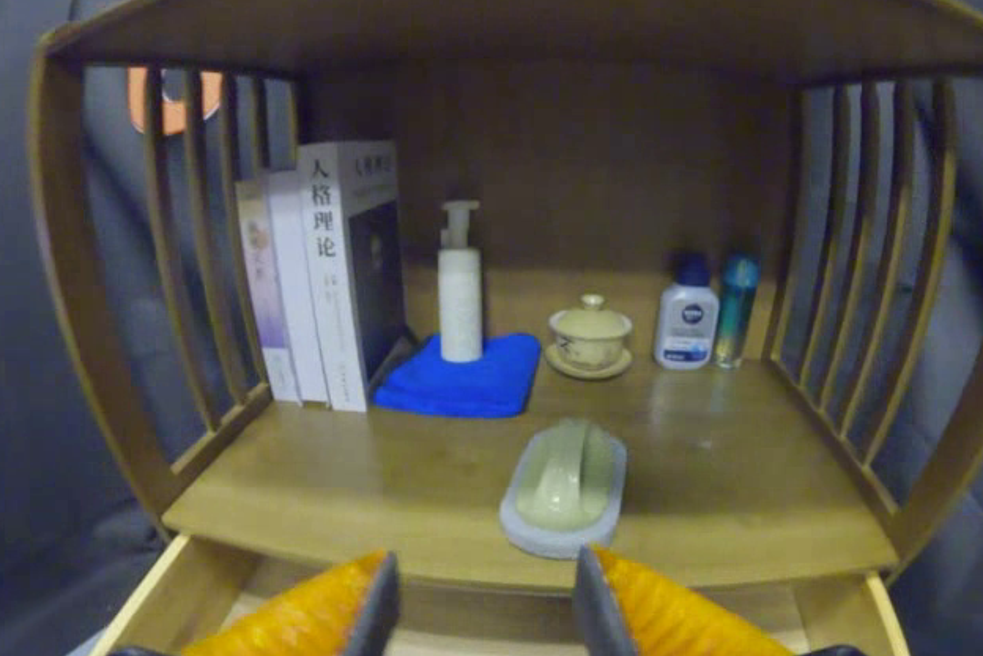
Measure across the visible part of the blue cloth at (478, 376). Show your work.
True size ≈ 13.6 cm
Edge pixels: (388, 376), (533, 376)
Apparent size = 533 - 388 = 145 px
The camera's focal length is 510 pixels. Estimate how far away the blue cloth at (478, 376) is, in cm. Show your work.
Depth = focal length * true size / apparent size = 510 * 13.6 / 145 = 47.8 cm
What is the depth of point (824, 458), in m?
0.36
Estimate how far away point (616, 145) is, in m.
0.47
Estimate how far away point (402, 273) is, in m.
0.56
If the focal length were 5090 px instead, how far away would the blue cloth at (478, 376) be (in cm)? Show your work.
Depth = focal length * true size / apparent size = 5090 * 13.6 / 145 = 477.4 cm
